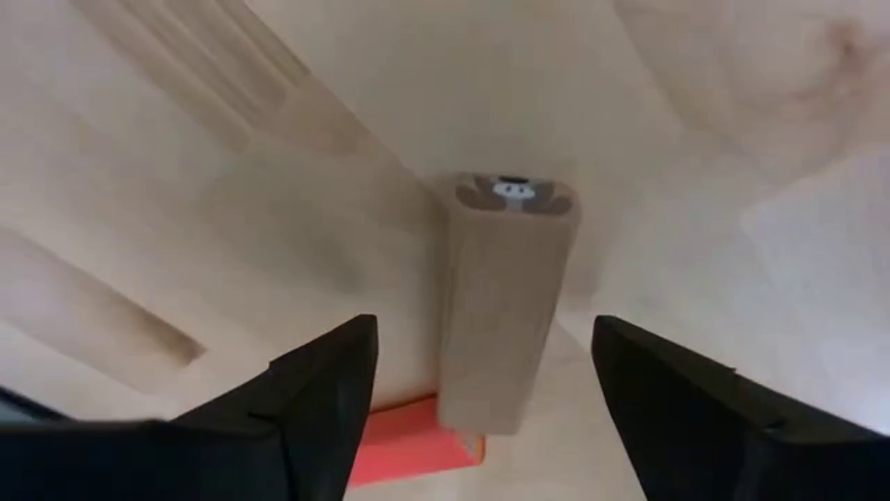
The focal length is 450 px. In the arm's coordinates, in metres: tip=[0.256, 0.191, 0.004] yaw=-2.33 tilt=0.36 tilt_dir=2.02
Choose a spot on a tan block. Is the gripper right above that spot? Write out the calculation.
Tan block: at (504, 301)
Spot straight below the gripper: (491, 328)
Error right in the picture ~ 0.002 m
Error up in the picture ~ 0.013 m
Picture right, in the arm's axes = (cos(yaw), sin(yaw)) = (cos(-2.33), sin(-2.33)) = (-0.688, -0.725)
Picture up, in the arm's axes = (-sin(yaw), cos(yaw)) = (0.725, -0.688)
Move = error right * picture right + error up * picture up = 0.002 * (-0.688, -0.725) + 0.013 * (0.725, -0.688) = (0.008, -0.010) m
New position = tip + move = (0.256, 0.191) + (0.008, -0.010) = (0.264, 0.181) m
Length of the move = sqrt(0.008**2 + (-0.010)**2) = 0.013 m
Lined up (within 0.02 m)? 0.013 < 0.02, so yes
